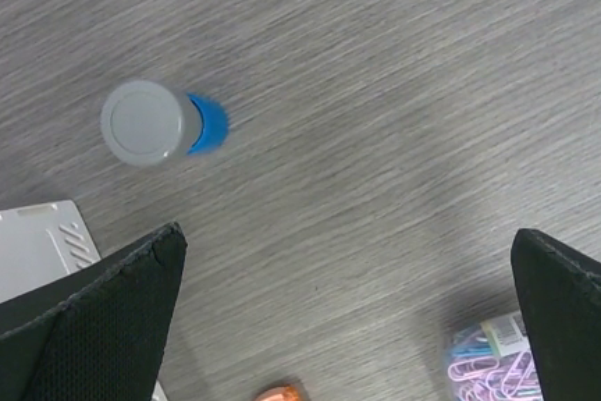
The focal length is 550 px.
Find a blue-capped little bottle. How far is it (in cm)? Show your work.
Pixel: (160, 123)
Opposite edges: (164, 87), (164, 162)
Apparent size = 162 - 87 = 75 px
True size: about 2.8 cm
Distance = focal length * true size / apparent size = 550 * 2.8 / 75 = 20.5 cm
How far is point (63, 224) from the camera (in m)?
0.255
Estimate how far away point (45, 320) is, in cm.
8.3
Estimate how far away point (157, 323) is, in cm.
13.0
